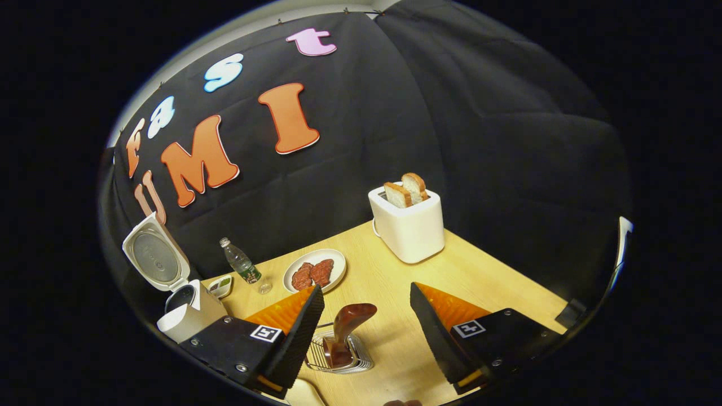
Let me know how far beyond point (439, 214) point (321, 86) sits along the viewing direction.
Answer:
~14.6 cm
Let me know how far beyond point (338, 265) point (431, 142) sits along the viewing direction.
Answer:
~21.7 cm
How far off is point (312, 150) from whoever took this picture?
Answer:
~60.0 cm
